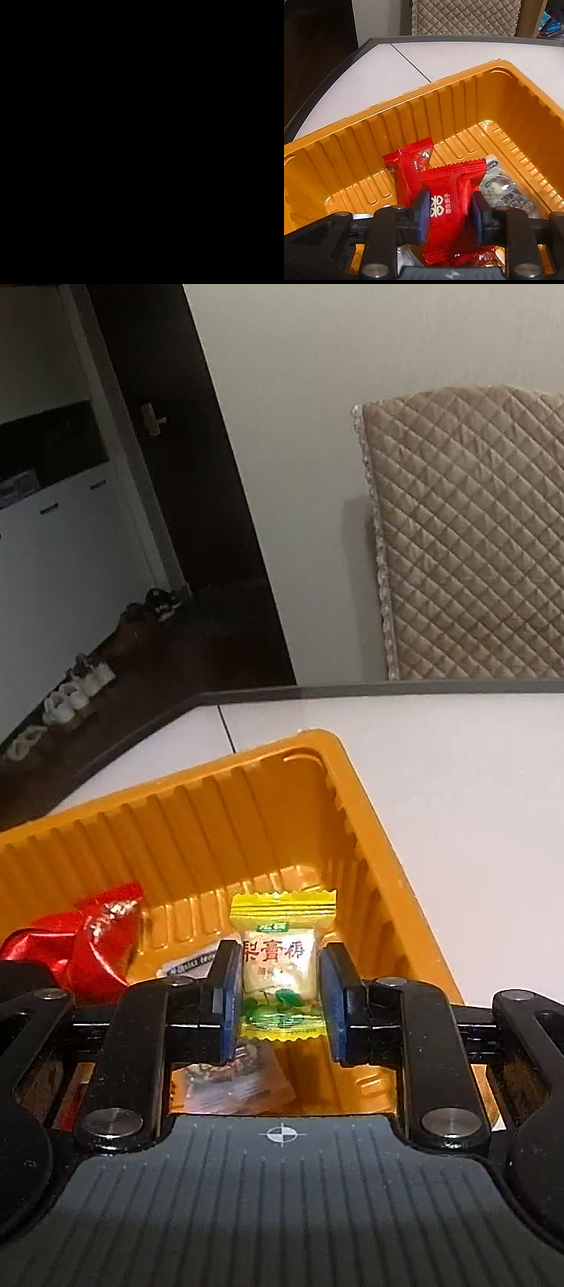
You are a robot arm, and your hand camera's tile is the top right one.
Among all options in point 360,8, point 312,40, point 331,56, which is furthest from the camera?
point 312,40

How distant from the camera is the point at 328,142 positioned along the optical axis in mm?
220

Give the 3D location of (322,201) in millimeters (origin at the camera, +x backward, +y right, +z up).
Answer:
(-243, -104, -61)

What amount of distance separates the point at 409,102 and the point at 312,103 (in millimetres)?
169

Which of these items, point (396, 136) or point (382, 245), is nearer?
point (382, 245)

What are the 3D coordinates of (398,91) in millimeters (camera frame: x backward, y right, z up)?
(-343, -35, 64)

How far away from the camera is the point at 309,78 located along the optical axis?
1.450 m

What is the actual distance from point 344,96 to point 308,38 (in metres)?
1.753

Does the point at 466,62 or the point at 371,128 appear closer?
the point at 371,128

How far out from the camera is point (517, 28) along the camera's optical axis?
970 mm

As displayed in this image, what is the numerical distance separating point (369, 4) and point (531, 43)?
1.002m

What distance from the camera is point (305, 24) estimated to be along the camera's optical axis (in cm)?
187.5

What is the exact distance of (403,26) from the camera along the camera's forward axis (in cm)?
126.1

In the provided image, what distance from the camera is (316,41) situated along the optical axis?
1.693 metres

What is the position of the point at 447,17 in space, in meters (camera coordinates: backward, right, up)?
(-0.948, 0.085, 0.486)

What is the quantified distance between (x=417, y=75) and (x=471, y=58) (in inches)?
3.67

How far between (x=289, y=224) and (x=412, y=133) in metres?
0.148

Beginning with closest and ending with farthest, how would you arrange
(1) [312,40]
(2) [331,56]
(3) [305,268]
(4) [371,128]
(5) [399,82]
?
(3) [305,268] → (4) [371,128] → (5) [399,82] → (2) [331,56] → (1) [312,40]

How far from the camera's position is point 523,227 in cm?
8.5

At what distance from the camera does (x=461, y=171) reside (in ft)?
0.531

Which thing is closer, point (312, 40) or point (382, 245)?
point (382, 245)

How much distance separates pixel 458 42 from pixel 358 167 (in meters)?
0.277

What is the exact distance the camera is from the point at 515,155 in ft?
0.913
